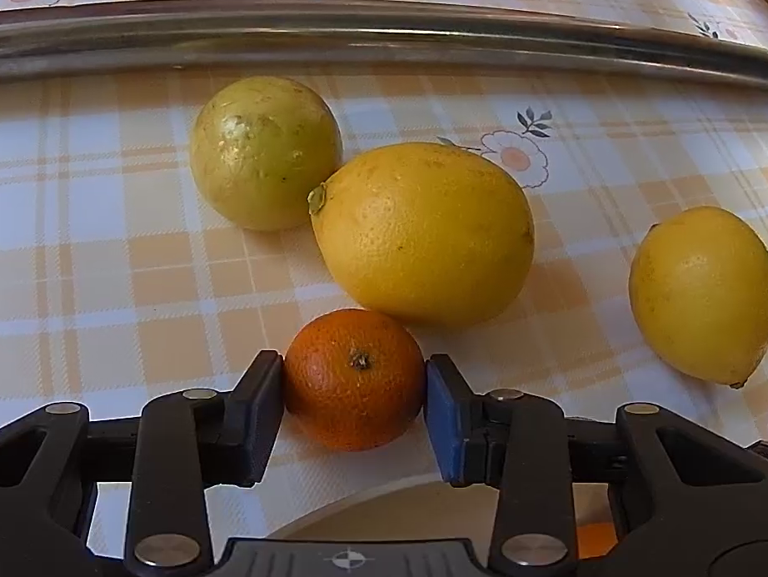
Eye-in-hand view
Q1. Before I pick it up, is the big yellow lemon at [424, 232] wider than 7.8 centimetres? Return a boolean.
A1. False

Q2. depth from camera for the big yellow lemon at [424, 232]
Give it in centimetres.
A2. Around 16 centimetres.

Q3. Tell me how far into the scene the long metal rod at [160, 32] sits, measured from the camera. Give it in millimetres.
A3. Around 212 millimetres.

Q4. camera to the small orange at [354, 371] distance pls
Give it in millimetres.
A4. Around 138 millimetres.

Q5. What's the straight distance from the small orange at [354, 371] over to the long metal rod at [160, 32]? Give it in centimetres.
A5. Around 14 centimetres.

